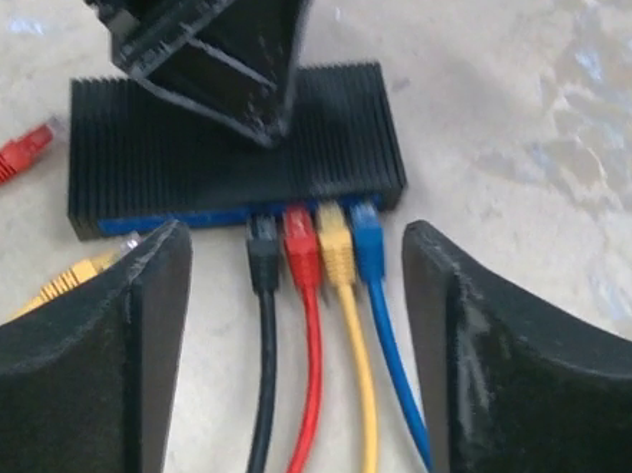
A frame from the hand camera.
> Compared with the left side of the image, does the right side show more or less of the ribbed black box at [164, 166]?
less
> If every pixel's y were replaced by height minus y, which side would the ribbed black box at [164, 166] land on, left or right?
left
